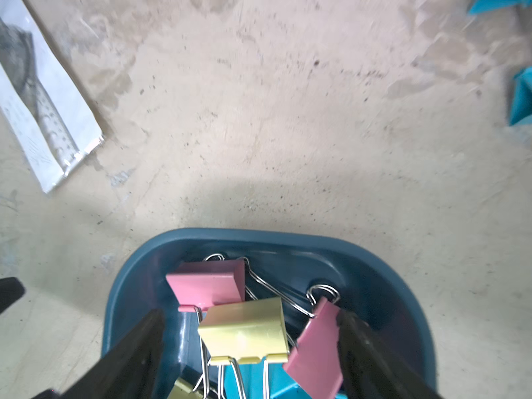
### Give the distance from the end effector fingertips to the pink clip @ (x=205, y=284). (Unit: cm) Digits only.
6.4

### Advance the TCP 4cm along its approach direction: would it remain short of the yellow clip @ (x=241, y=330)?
no

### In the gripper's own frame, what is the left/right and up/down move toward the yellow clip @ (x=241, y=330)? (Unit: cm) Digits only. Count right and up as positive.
(-0.6, -4.2)

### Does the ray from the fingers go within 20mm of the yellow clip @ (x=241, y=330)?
no

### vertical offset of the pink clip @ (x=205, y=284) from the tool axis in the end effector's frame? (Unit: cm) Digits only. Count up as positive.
-2.9

